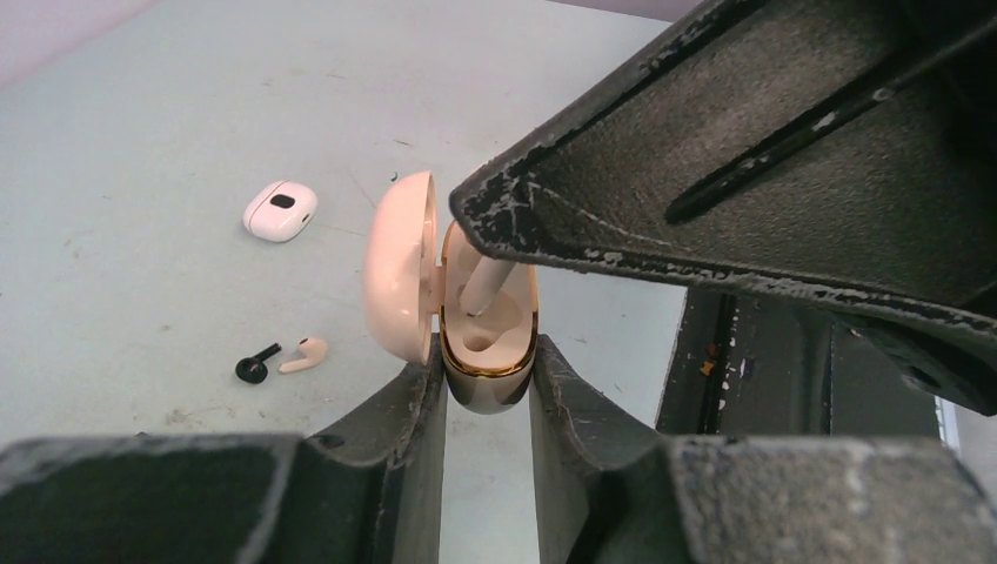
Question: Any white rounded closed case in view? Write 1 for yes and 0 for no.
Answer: 1

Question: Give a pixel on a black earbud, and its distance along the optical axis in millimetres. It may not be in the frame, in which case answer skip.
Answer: x=253, y=368, 314 millimeters

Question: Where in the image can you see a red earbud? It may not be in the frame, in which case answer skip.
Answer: skip

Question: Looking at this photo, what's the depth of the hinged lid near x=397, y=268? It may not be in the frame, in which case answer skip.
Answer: 104 millimeters.

